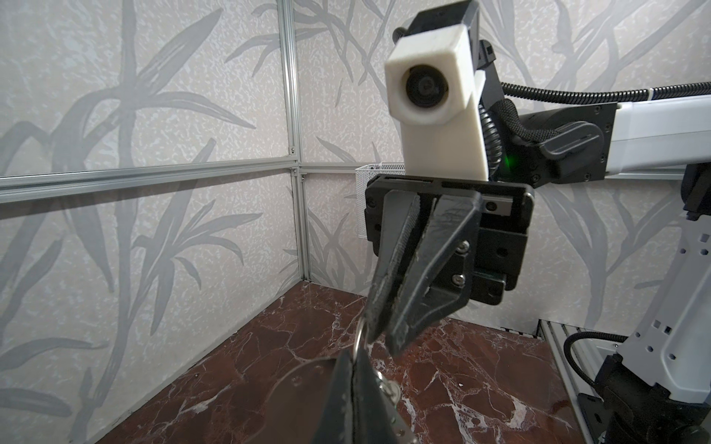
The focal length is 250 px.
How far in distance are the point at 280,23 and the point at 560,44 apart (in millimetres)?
707

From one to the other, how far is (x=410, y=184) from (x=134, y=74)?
558 millimetres

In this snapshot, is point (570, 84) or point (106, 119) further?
point (570, 84)

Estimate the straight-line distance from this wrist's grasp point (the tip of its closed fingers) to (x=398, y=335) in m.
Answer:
0.023

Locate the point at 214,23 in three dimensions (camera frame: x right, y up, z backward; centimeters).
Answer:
(-31.5, 41.9, -56.2)

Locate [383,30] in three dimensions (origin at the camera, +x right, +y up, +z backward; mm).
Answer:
(76, 465, -649)

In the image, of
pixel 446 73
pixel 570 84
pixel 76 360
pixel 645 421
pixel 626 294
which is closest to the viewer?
pixel 446 73

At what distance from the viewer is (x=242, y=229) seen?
68.6cm

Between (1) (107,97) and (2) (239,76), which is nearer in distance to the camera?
(1) (107,97)

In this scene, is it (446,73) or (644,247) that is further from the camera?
(644,247)

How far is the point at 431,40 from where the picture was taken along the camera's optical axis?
10.1 cm

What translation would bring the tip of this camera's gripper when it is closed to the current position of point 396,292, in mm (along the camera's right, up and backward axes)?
(21, 19, -26)

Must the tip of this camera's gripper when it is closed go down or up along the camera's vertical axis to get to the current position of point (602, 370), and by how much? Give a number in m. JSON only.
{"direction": "down", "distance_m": 0.143}

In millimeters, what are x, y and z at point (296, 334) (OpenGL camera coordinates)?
(-144, -264, -619)

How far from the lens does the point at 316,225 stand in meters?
0.879

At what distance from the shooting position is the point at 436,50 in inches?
3.78

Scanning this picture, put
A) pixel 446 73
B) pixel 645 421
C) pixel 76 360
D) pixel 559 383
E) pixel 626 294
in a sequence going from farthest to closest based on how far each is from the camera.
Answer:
1. pixel 626 294
2. pixel 559 383
3. pixel 76 360
4. pixel 645 421
5. pixel 446 73

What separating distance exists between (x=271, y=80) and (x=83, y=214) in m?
0.530

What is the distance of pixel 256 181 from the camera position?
0.712m

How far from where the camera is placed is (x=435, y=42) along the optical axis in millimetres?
99

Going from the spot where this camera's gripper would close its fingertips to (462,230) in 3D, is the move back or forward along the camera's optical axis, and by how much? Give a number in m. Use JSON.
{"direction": "forward", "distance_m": 0.031}

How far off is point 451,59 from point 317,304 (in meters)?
0.719

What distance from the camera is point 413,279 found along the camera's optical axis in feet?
0.375

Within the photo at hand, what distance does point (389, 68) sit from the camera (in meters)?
0.107

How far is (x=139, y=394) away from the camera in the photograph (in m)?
0.484

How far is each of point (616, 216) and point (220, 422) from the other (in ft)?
2.847

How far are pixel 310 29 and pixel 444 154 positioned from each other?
77.8 cm
